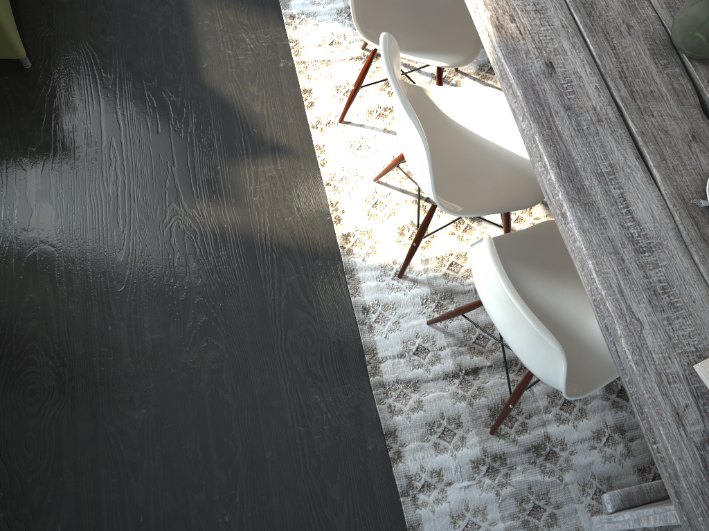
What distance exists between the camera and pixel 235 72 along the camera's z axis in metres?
2.39

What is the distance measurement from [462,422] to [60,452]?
1168mm

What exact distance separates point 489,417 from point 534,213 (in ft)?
2.52

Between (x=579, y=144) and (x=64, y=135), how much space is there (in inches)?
69.4

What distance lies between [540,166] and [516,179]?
0.39 m

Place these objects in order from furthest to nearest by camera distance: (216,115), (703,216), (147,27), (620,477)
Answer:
(147,27)
(216,115)
(620,477)
(703,216)

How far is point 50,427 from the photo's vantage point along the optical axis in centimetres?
177

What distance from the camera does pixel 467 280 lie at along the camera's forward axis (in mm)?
2071

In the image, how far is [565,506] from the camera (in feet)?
5.84

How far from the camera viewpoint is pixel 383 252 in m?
2.09

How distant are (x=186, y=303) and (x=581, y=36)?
4.49 ft

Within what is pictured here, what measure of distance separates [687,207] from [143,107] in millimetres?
1841

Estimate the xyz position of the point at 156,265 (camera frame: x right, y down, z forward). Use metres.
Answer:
(-0.65, 0.00, 2.01)

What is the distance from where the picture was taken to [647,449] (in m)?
1.87

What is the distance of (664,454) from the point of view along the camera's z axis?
1.10 m

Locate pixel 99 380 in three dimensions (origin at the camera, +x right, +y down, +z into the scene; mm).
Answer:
(-764, 345, 1838)

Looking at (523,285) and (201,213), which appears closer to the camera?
(523,285)

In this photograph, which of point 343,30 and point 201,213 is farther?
point 343,30

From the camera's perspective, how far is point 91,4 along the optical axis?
248cm

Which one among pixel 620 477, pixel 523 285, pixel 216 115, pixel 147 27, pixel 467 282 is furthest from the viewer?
pixel 147 27

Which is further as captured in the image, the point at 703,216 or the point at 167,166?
the point at 167,166

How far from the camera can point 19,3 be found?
2.45m

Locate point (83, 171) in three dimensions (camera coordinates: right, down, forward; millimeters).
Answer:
(-947, -330, 2144)
